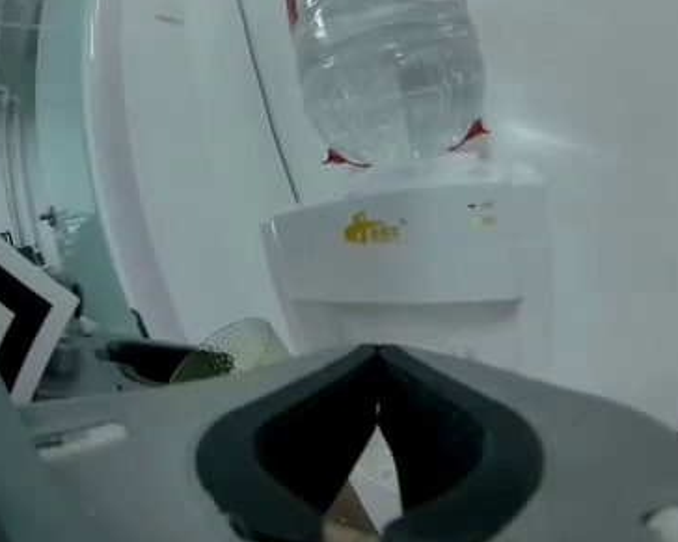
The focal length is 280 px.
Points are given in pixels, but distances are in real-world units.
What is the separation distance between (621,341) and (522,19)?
2.114 feet

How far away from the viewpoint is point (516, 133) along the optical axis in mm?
369

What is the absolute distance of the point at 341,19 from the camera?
0.722ft

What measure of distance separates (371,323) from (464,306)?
0.362 feet

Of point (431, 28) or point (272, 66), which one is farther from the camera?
point (272, 66)

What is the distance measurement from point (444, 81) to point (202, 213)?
2.295 feet

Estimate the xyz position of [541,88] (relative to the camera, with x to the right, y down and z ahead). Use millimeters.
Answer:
(329, -285, 318)

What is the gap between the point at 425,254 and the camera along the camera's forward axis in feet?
0.77

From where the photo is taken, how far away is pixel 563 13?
0.789ft

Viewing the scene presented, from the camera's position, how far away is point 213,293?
77.5cm

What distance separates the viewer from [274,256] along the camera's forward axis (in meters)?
0.33

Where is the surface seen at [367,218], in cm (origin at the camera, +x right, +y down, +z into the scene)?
(2.6, -4.6, 24.8)

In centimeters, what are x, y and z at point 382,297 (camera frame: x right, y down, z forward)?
(4.2, 2.6, 27.2)

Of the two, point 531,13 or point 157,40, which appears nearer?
point 531,13

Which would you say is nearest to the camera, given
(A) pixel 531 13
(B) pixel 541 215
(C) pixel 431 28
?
(B) pixel 541 215

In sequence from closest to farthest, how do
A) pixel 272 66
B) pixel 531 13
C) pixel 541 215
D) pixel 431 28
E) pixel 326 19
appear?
pixel 541 215
pixel 431 28
pixel 326 19
pixel 531 13
pixel 272 66

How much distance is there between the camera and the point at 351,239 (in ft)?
0.87

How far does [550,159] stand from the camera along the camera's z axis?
14.15 inches

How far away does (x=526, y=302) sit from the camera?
0.21 meters

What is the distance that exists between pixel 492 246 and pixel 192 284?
0.73 meters

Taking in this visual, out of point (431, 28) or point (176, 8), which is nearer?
point (431, 28)

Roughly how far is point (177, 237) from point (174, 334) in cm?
24.5

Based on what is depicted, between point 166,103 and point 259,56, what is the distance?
0.29m
